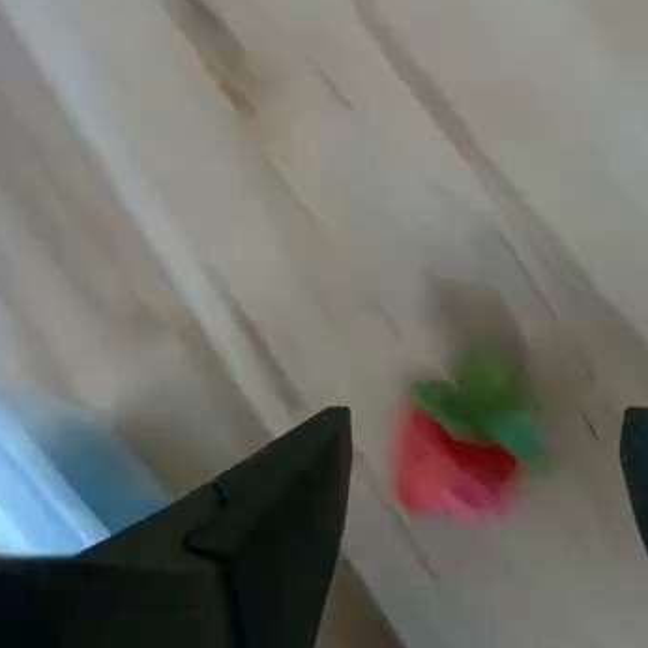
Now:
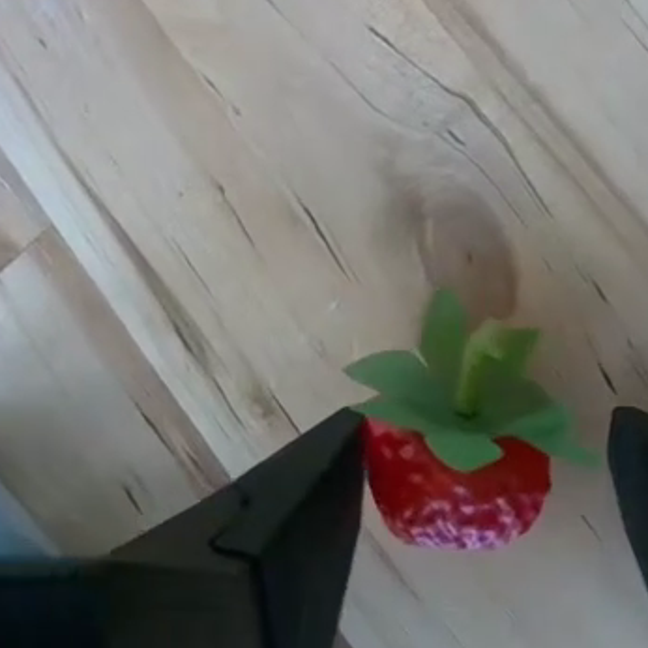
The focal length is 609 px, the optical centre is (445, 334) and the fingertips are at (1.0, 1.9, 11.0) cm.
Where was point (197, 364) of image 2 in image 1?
[282, 400]
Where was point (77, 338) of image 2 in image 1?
[201, 384]
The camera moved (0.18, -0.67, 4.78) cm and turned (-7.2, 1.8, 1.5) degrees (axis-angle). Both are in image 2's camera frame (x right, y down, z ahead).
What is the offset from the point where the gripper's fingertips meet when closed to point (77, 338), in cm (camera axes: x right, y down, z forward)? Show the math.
Same point in image 1: (201, 384)
Lens distortion: small
Without the rotation = (201, 384) rotated by (7.2, -1.8, -1.5) degrees = (180, 314)
Disparity in x = 180 - 77 = 103 px
Pixels from centre = 180 - 445 = -265 px
Depth = (focal length * move right - pixels from centre * move ahead) / disparity = (609 * 0.18 - (-265) * 4.78) / 103 = (109.62 - (-1266.7)) / 103 = 1376.32 / 103 = 13.4 cm
Right of the camera = (x - centre x) * depth / focal length = (77 - 445) * 13.4 / 609 = -8.1 cm
Down from the camera = (y - centre y) * depth / focal length = (338 - 334) * 13.4 / 609 = 0.1 cm
Offset = (right, down, depth) - fingertips = (-8.1, 0.1, 13.4) - (1.0, 1.9, 11.0) = (-9.1, -1.8, 2.4) cm
If I closed now, would that point be between the fingertips? no
